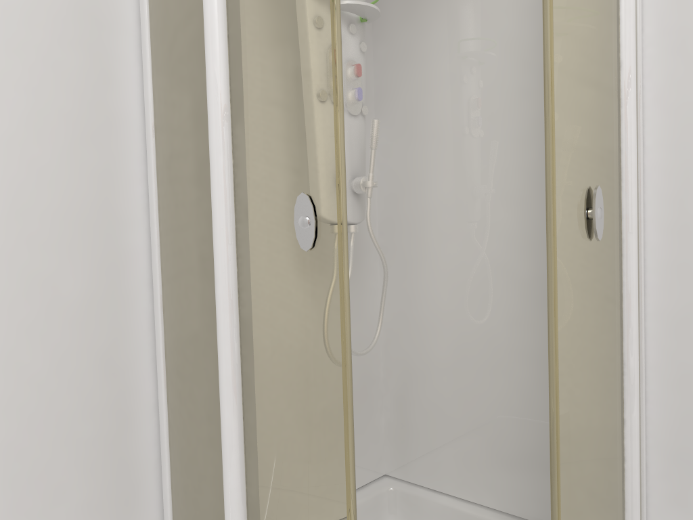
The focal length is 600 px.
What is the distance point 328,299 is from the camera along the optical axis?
3.69ft

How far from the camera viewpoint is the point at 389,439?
2092 millimetres

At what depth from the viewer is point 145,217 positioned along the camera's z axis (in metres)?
1.46

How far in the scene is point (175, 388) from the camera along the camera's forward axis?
138 cm

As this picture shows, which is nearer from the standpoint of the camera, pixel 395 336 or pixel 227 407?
pixel 227 407

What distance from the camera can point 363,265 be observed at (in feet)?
6.62

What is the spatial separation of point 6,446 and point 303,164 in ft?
2.76

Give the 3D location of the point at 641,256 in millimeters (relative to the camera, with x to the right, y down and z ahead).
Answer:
(719, -7, 1462)

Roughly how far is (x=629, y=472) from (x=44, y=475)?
1.27 metres

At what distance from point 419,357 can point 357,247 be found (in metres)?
0.42

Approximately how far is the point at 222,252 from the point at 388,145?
99 centimetres

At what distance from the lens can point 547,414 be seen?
1.70 metres

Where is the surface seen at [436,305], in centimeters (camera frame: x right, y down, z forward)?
(29, 14, 193)

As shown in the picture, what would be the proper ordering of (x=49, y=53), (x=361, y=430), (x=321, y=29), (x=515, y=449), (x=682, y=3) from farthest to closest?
(x=361, y=430), (x=515, y=449), (x=682, y=3), (x=49, y=53), (x=321, y=29)

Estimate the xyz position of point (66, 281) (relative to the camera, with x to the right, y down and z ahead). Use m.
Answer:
(-0.61, 0.05, 1.32)

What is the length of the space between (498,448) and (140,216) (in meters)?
1.22

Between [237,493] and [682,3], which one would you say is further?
[682,3]

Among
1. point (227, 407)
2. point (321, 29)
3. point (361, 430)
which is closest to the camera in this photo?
point (321, 29)

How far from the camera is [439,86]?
6.15ft

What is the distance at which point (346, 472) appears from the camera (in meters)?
1.13

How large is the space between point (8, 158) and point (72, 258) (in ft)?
0.80

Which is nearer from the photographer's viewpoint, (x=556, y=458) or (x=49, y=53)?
(x=556, y=458)

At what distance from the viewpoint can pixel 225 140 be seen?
3.87ft
